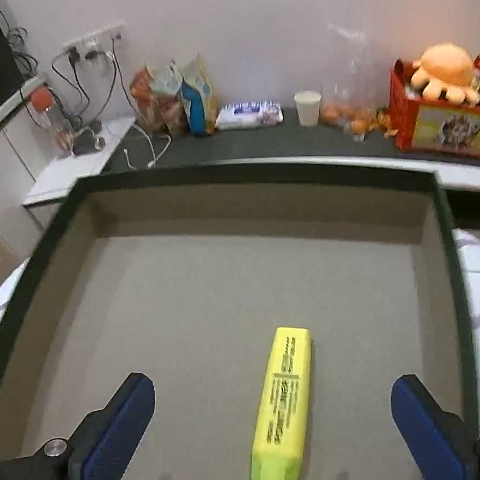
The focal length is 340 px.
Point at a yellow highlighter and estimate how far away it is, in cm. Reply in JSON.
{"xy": [281, 417], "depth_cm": 16.8}
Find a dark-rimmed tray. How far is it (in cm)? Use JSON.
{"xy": [4, 329], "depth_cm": 17.7}
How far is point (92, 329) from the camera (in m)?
0.23
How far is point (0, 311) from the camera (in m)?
0.25
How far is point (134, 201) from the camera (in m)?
0.26
